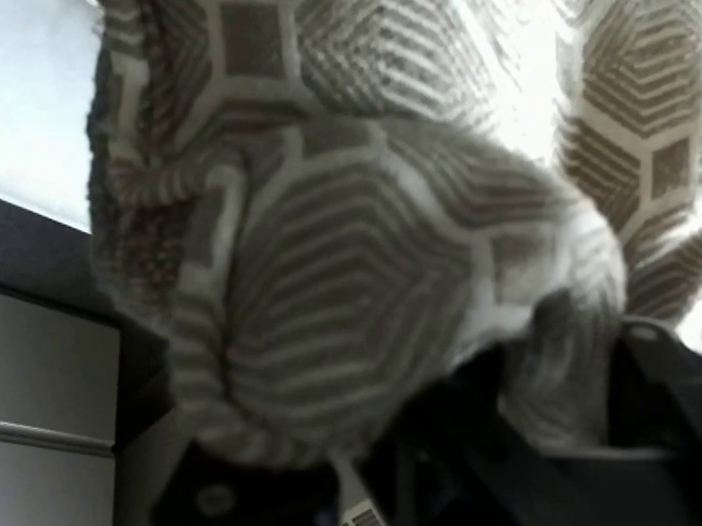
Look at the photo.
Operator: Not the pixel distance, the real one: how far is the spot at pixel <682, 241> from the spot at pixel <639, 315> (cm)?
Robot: 1.9 cm
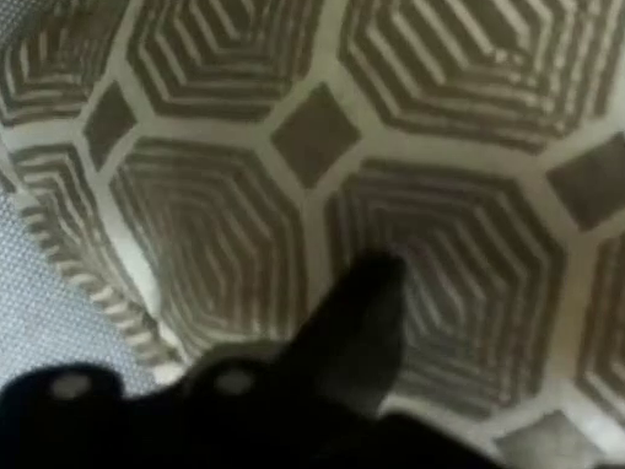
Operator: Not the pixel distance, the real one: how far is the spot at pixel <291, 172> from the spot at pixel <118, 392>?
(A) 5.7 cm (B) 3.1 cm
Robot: (A)
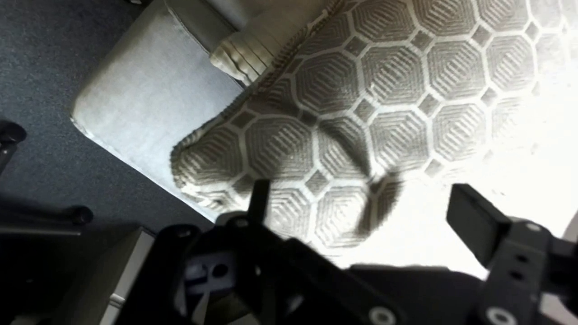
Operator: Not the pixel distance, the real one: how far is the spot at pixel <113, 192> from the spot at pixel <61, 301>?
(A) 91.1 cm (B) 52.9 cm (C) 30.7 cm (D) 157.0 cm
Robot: (B)
